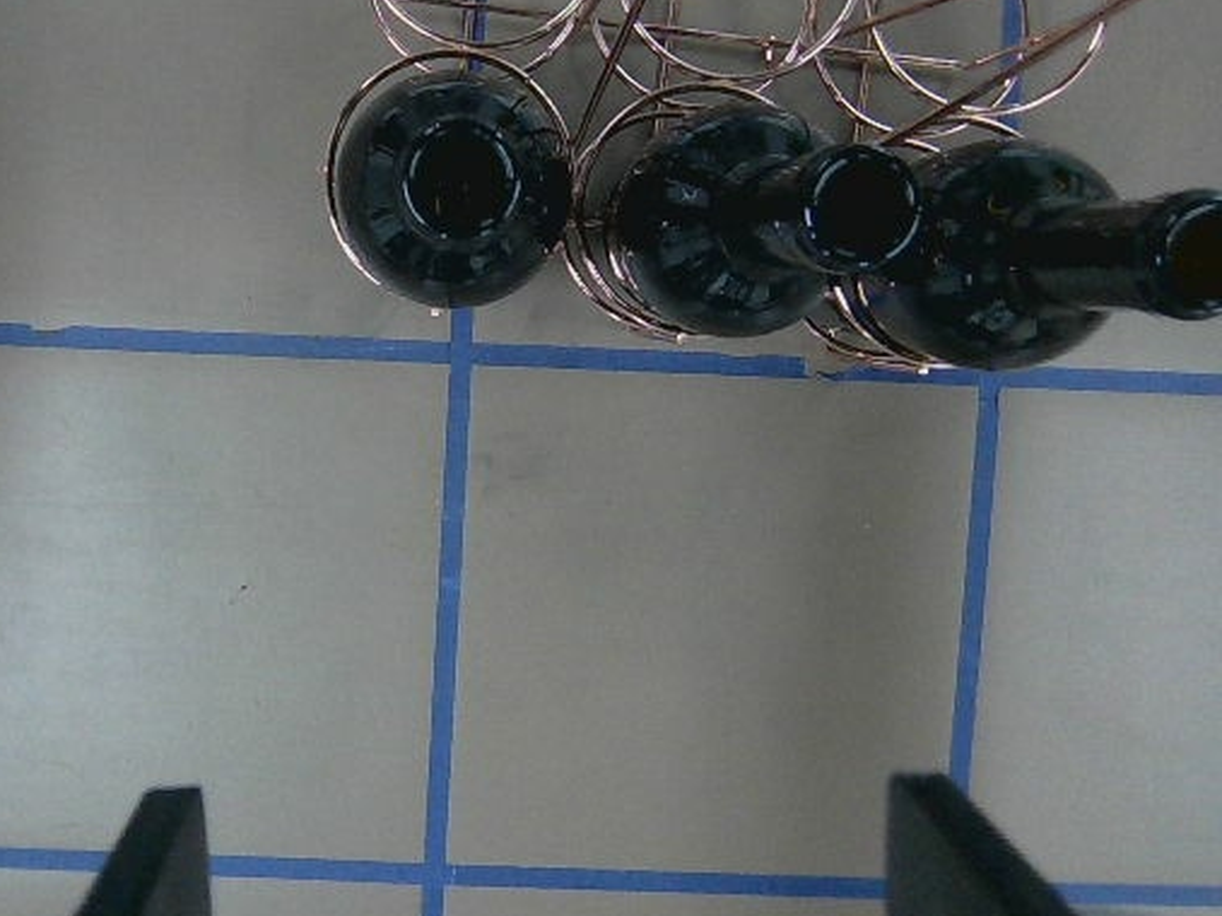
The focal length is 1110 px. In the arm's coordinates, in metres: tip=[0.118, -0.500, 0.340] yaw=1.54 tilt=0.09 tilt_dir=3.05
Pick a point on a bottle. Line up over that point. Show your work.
Bottle: pixel (1025, 254)
Going straight down, the gripper lands at: (482, 517)
Gap right in the picture: about 0.144 m
Gap up in the picture: about 0.093 m
Picture right, in the arm's axes = (cos(yaw), sin(yaw)) = (cos(1.54), sin(1.54)) = (0.031, 1.000)
Picture up, in the arm's axes = (-sin(yaw), cos(yaw)) = (-1.000, 0.031)
Move = gap right * picture right + gap up * picture up = 0.144 * (0.031, 1.000) + 0.093 * (-1.000, 0.031) = (-0.089, 0.147) m
Target = tip + move = (0.118, -0.500) + (-0.089, 0.147) = (0.029, -0.353) m
Length of the move = sqrt((-0.089)^2 + 0.147^2) = 0.172 m
Lined up before moving (within 0.02 m)? 0.172 >= 0.02, so no
